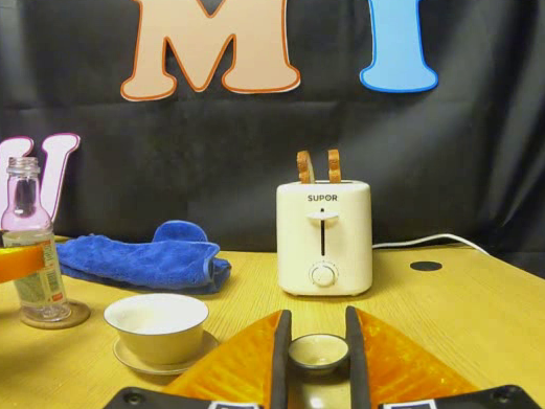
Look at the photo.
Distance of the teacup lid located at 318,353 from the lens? 13.0 centimetres
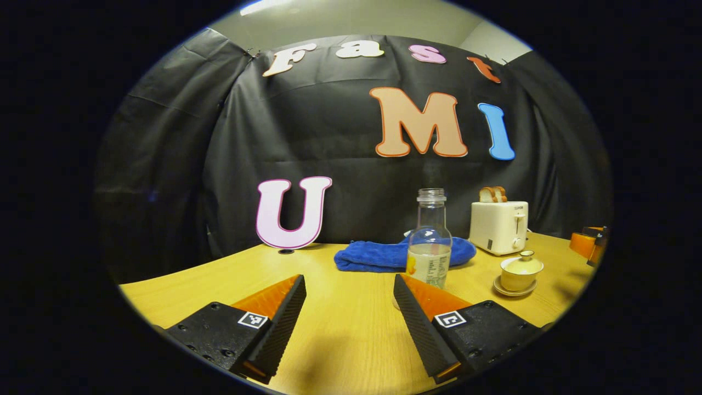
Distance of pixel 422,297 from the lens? 9.7 centimetres
